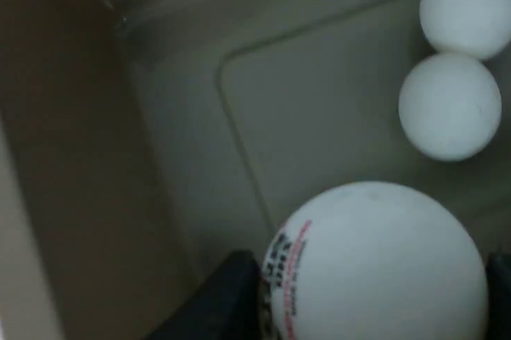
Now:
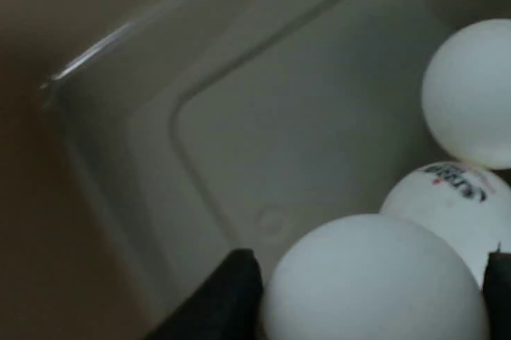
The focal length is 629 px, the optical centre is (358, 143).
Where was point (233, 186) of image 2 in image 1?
[250, 131]
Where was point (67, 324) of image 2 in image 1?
[130, 195]
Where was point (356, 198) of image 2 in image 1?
[344, 162]
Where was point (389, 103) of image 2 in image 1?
[378, 96]
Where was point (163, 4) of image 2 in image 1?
out of view
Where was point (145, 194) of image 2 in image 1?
[181, 122]
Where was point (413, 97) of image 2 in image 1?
[396, 96]
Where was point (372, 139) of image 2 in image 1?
[360, 119]
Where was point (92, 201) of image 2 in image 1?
[140, 118]
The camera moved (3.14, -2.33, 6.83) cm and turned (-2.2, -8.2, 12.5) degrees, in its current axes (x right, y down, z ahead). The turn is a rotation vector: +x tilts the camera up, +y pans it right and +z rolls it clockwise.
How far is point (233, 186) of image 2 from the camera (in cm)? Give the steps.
Same point in image 1: (250, 131)
Lens distortion: small
Without the rotation = (250, 131) rotated by (2.2, 8.2, -12.5) degrees = (338, 121)
Parallax in x = 338 - 233 = 105 px
Pixels from centre = 338 - 358 = -20 px
Depth = (focal length * move right - pixels from centre * move ahead) / parallax = (629 * 3.14 - (-20) * 6.83) / 105 = (1975.06 - (-136.6)) / 105 = 2111.66 / 105 = 20.1 cm
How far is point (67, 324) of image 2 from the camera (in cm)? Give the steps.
Same point in image 1: (130, 195)
Lens distortion: small
Without the rotation = (130, 195) rotated by (2.2, 8.2, -12.5) degrees = (241, 206)
Parallax in x = 241 - 67 = 174 px
Pixels from centre = 241 - 358 = -117 px
Depth = (focal length * move right - pixels from centre * move ahead) / parallax = (629 * 3.14 - (-117) * 6.83) / 174 = (1975.06 - (-799.11)) / 174 = 2774.17 / 174 = 15.9 cm
